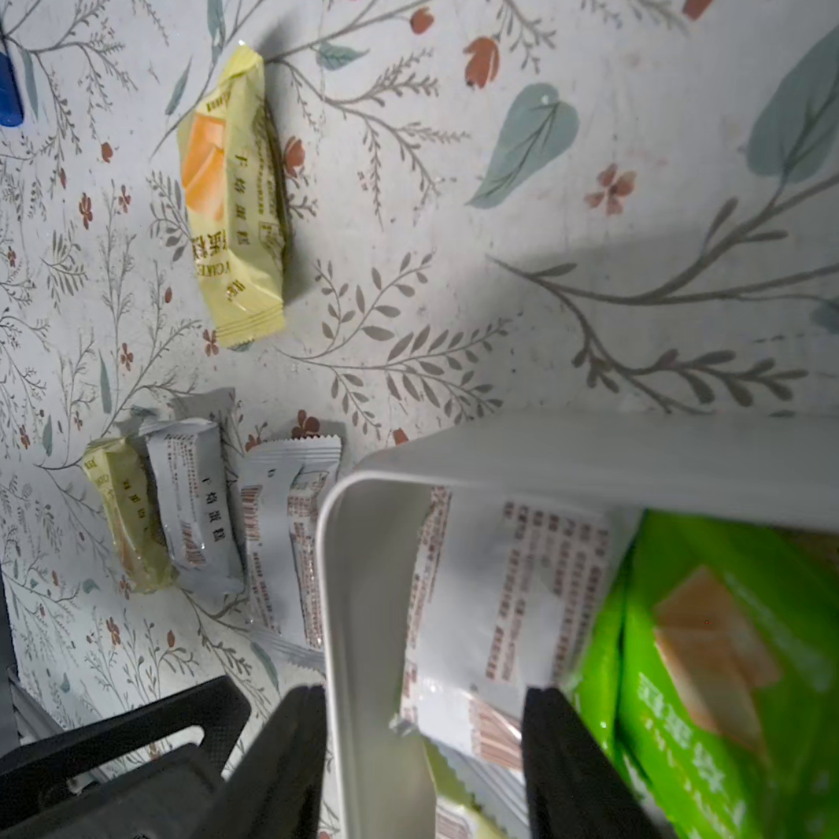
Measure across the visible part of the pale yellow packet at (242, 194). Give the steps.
True size ≈ 3.5 cm
Endpoints: (184, 201), (278, 191)
Size in pixels = √((278 − 184)² + (201 − 191)²) = 95 px
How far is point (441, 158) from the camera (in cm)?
15.4
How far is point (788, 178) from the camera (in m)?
0.106
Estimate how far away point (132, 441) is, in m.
0.282
